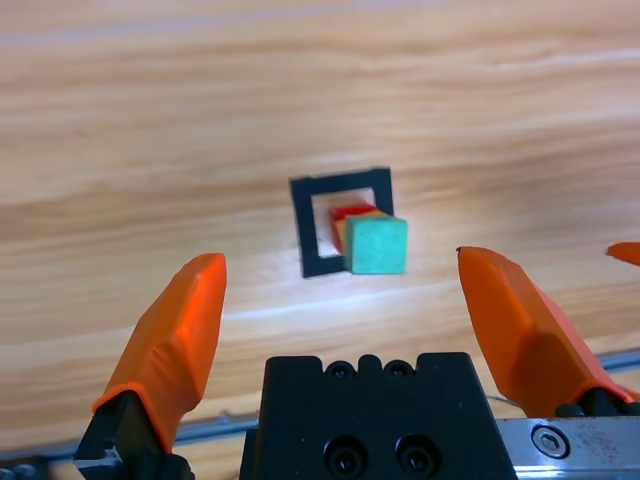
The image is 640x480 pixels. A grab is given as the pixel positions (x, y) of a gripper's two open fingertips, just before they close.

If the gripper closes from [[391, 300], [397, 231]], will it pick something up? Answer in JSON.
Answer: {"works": false, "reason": "finger_hits_object"}

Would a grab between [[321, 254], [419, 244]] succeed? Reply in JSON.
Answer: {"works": true}

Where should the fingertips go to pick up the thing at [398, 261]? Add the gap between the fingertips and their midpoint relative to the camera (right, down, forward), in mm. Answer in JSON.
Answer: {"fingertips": [[332, 243], [409, 240]], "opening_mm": 65, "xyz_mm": [44, -1, 328]}

